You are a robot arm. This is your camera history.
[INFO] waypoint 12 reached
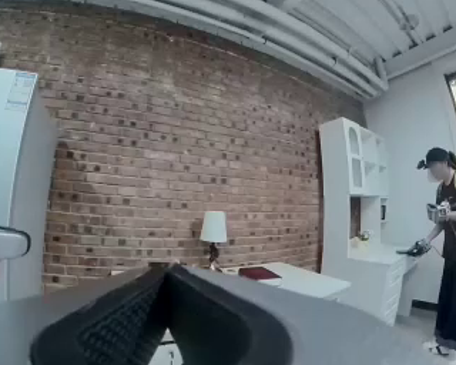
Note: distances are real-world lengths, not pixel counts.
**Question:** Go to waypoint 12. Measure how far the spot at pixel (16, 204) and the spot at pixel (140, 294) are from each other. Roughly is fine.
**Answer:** About 66 cm

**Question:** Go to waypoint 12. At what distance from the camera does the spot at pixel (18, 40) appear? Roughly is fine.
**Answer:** About 76 cm

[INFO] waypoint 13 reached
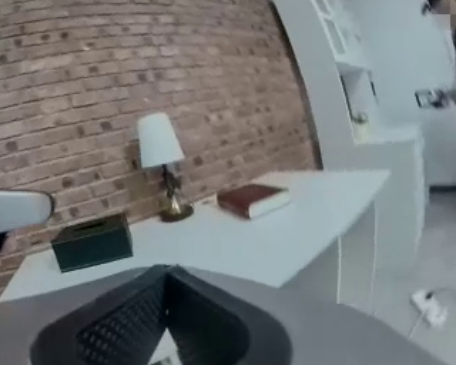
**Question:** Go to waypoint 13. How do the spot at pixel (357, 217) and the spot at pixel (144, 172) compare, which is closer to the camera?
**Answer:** The spot at pixel (357, 217)

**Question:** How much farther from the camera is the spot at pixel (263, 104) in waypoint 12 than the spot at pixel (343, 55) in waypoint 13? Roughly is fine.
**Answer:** 48 cm

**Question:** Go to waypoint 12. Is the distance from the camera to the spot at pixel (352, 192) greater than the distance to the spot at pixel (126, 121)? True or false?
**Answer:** True

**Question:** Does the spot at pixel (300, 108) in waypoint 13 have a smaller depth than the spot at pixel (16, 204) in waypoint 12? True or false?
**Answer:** False

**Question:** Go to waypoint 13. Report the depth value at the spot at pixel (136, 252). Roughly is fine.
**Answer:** About 54 cm

